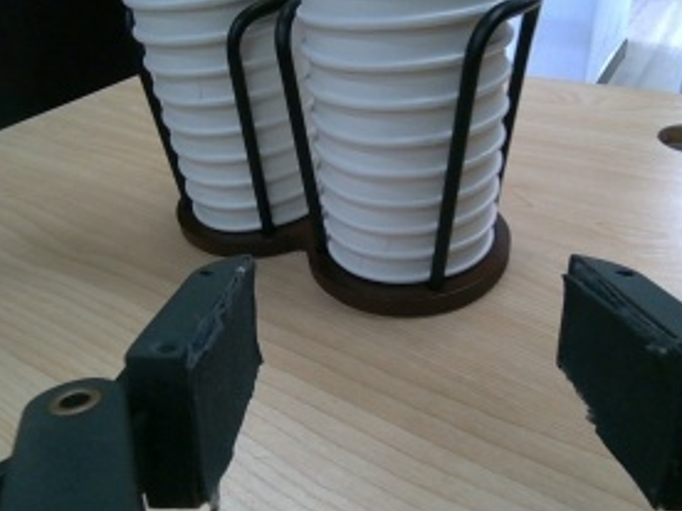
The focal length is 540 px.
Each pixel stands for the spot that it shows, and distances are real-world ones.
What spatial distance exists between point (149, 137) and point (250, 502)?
1.170 ft

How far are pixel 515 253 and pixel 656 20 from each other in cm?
285.6

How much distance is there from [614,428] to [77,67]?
144.6 cm

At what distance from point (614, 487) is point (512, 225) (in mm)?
159

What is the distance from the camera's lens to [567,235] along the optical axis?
29.2 cm

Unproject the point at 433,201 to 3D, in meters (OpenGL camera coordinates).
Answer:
(0.039, 0.023, -0.225)

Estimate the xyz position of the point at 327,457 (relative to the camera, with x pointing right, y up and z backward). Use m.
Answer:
(-0.005, -0.076, -0.201)

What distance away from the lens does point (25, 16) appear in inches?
45.79

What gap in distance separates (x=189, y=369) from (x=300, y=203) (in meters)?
0.24

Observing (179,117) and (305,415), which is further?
(179,117)

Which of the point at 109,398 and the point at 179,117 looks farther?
the point at 179,117

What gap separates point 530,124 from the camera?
40.5cm

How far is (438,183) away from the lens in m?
0.22

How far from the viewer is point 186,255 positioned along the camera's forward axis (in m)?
0.32

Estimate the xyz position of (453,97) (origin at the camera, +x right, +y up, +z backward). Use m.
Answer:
(0.042, 0.059, -0.198)

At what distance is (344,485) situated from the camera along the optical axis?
0.19 m

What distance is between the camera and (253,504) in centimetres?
19.0

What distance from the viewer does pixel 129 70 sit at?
4.550 ft

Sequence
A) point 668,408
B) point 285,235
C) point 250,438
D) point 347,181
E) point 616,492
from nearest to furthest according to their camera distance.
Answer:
point 668,408 < point 616,492 < point 250,438 < point 347,181 < point 285,235

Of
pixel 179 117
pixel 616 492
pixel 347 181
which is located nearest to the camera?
pixel 616 492

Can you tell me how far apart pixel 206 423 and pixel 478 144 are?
6.92 inches

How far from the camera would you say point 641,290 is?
0.257ft
